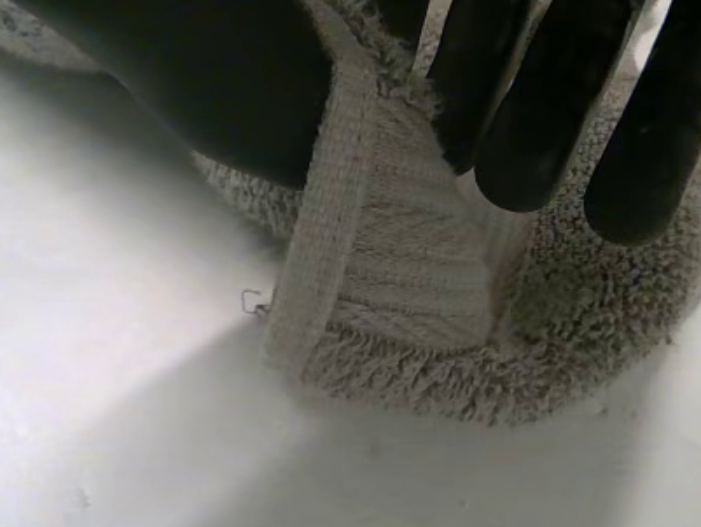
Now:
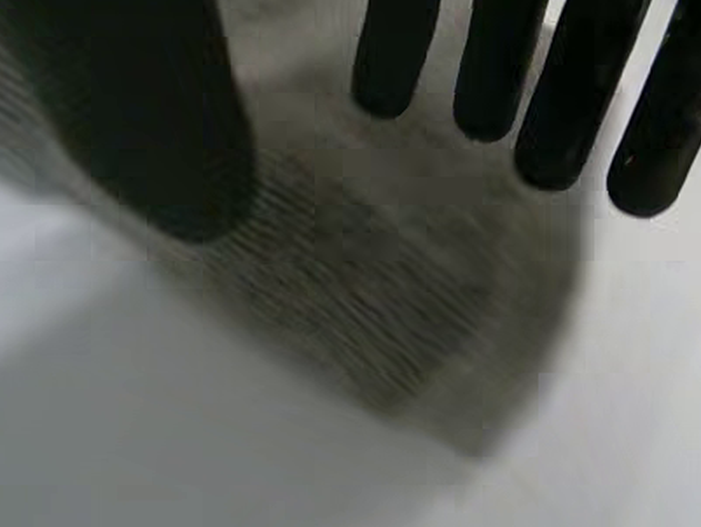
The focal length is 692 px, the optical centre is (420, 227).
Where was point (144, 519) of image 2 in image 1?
out of view
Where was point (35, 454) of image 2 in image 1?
out of view
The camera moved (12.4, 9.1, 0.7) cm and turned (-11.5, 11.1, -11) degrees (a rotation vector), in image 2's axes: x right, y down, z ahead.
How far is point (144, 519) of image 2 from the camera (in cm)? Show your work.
Match in image 1: out of view, so can't triangulate
Depth by eye ~ 14.0 cm
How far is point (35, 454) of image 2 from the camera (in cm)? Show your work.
Match in image 1: out of view, so can't triangulate
Depth by eye ~ 13.5 cm
